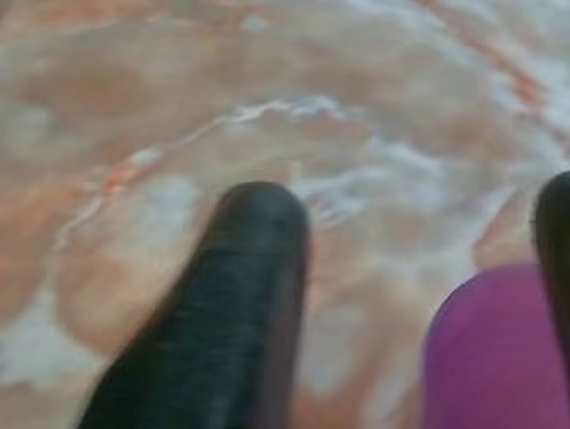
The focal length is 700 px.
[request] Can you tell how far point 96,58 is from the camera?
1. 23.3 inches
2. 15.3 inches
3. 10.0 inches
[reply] 2
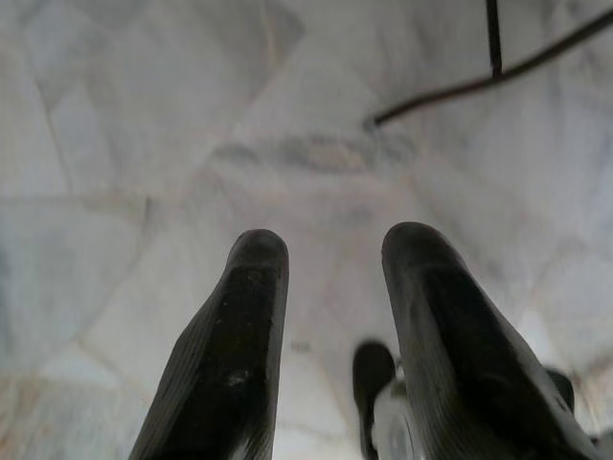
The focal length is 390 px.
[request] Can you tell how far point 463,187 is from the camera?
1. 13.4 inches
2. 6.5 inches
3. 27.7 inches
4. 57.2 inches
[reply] 3
